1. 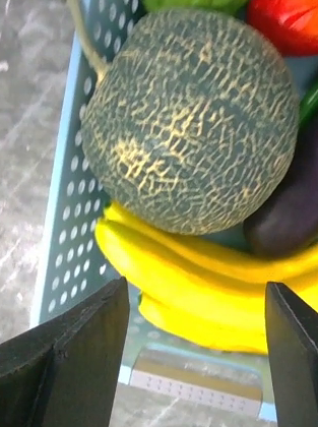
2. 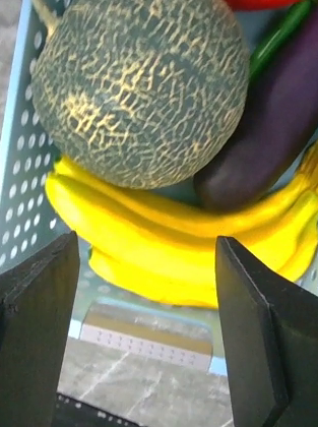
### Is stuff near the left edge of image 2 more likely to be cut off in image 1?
no

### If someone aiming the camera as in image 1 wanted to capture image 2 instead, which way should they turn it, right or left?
right

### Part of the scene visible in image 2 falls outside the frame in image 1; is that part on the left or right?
right

